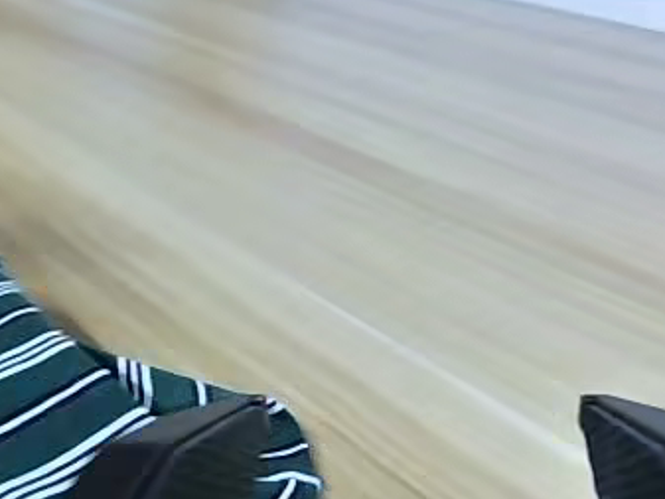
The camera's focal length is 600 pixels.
<question>From where this photo was taken, how far away is pixel (x=547, y=101) in millimetres?</question>
<answer>About 478 mm</answer>
<question>From where this photo was taken, how far away is pixel (x=569, y=204) in millimetres?</question>
<answer>About 326 mm</answer>
<question>From where this photo was taken, how far away is pixel (x=44, y=107) in millimetres?</question>
<answer>About 454 mm</answer>
<question>From where this photo was taken, how far away is pixel (x=135, y=328) in millimetres?</question>
<answer>About 237 mm</answer>
<question>From where this photo was taken, how far away is pixel (x=514, y=178) in millimetres?</question>
<answer>About 355 mm</answer>
<question>From where this photo was taken, how far away is pixel (x=502, y=125) in millimetres?</question>
<answer>About 433 mm</answer>
<question>camera to pixel (x=22, y=54) distance pls
In millimetres, please.</question>
<answer>About 560 mm</answer>
<question>How far is pixel (x=135, y=328) away from pixel (x=547, y=101) in millimetres?</question>
<answer>About 372 mm</answer>
